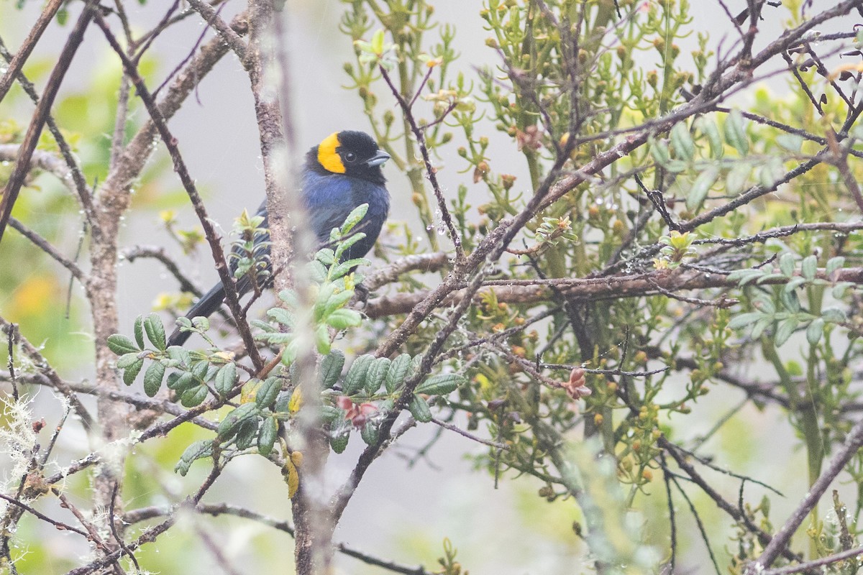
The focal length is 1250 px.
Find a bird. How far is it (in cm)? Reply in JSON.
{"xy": [324, 204], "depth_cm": 66.2}
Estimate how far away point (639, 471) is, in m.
0.433
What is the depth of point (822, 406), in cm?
48.3
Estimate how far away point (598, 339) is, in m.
0.461
